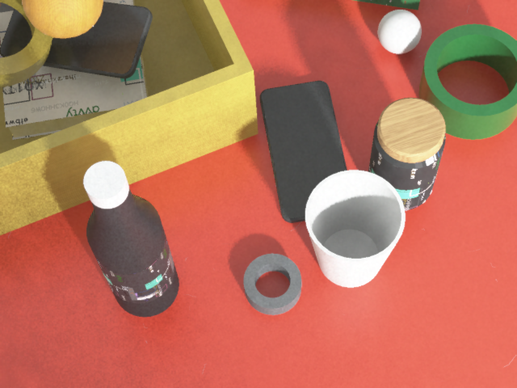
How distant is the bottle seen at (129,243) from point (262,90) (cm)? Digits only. 28.3
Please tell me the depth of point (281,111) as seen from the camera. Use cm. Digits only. 103.0
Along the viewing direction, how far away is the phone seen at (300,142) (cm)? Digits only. 101.5
